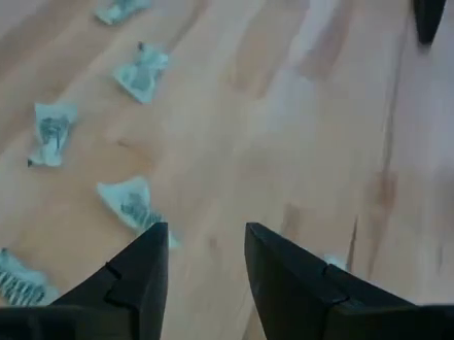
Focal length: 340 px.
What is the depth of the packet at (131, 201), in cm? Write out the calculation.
Real span ≈ 2.5 cm
Endpoints: (113, 211), (150, 193)
Apparent span = √((150 - 113)² + (211 - 193)²) = 41 px
Depth = focal length · real span / apparent span = 340 · 2.5 / 41 = 20.7 cm
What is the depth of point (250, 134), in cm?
24.5
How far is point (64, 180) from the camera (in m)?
0.207
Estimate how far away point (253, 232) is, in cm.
10.2
